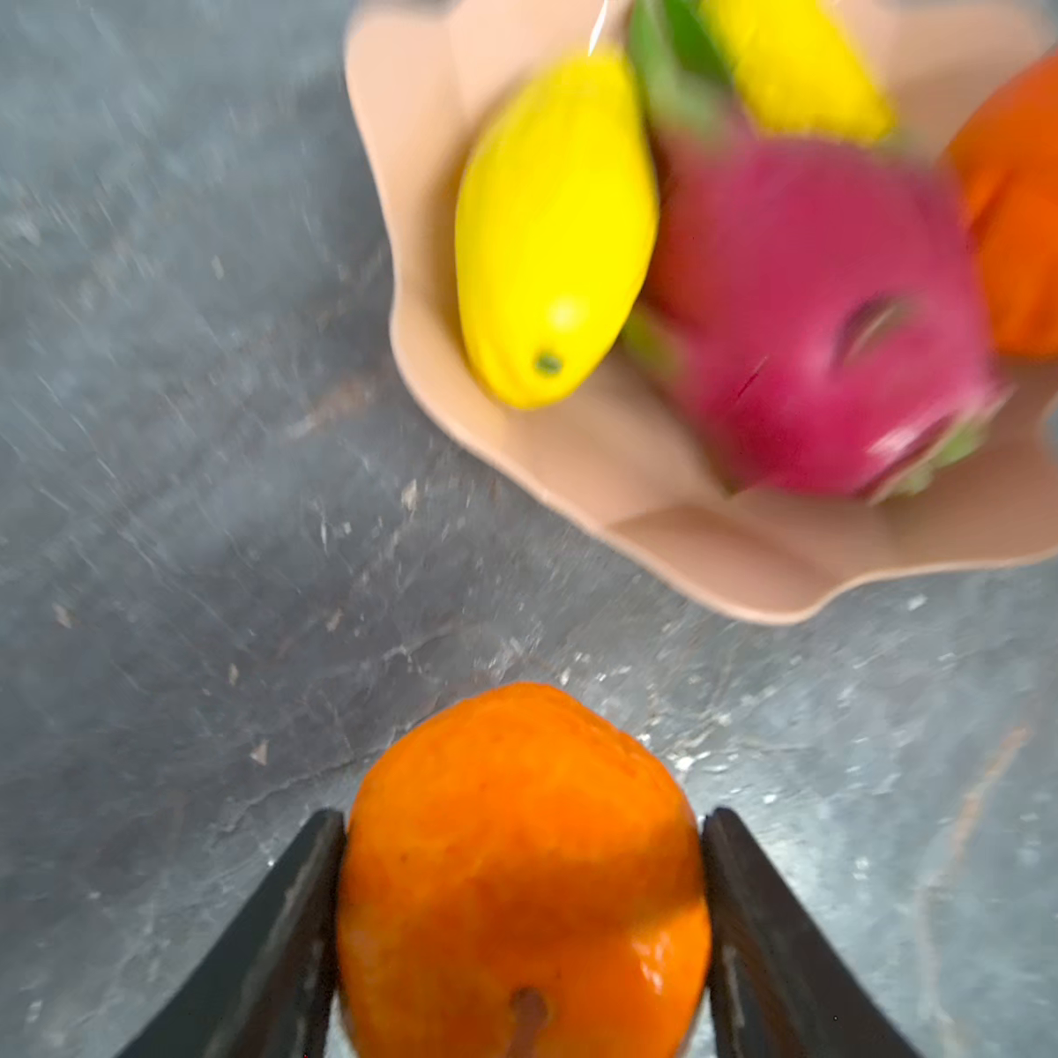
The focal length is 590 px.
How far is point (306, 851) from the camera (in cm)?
8.5
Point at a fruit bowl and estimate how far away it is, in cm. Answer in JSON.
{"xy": [761, 553], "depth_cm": 17.1}
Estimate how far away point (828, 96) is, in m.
0.20
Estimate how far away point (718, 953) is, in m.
0.07
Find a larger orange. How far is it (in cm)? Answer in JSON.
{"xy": [525, 923], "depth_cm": 7.4}
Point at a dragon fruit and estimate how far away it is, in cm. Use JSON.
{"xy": [808, 336], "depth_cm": 14.7}
